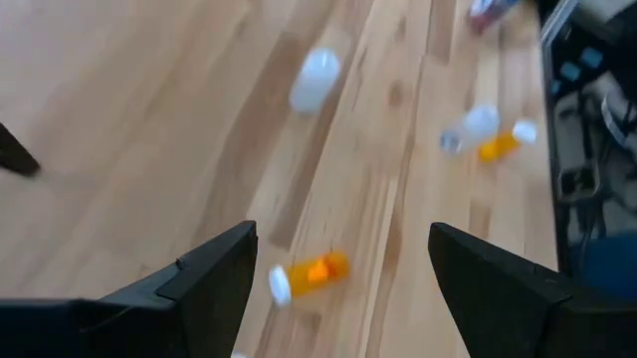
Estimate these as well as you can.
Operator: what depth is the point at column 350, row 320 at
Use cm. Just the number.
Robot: 27
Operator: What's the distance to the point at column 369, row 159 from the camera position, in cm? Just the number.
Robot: 34
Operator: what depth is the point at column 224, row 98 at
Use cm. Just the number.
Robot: 31
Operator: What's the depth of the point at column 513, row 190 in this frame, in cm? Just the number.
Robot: 40
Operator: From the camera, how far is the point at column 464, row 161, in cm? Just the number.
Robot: 39
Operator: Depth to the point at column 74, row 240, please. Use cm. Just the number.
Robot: 22
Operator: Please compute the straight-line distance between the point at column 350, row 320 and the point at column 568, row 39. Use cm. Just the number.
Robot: 76
